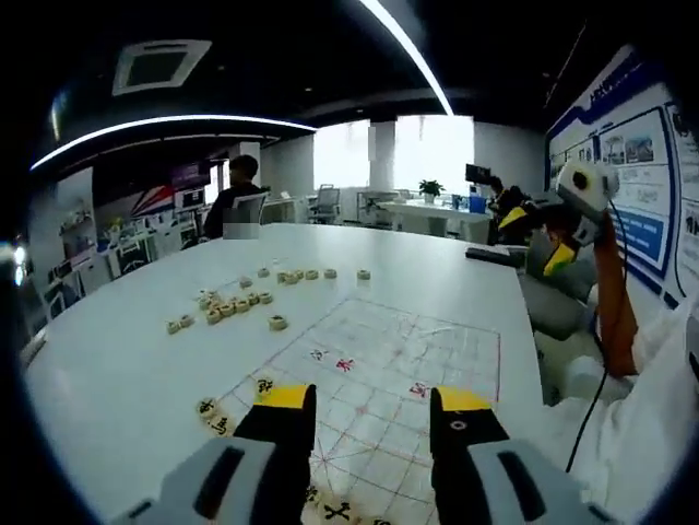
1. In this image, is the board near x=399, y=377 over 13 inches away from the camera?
Nope.
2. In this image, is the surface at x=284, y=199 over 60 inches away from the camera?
Yep.
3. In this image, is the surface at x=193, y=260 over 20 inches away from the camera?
Yep.
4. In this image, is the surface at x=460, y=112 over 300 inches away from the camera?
Nope.
